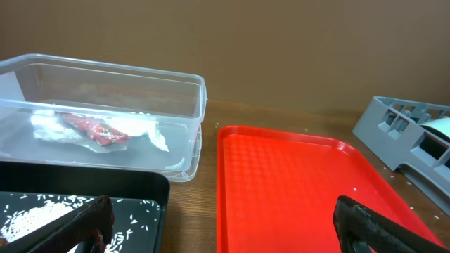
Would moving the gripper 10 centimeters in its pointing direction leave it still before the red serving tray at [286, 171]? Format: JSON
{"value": true}
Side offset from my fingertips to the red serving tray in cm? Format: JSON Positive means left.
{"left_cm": -10.7}
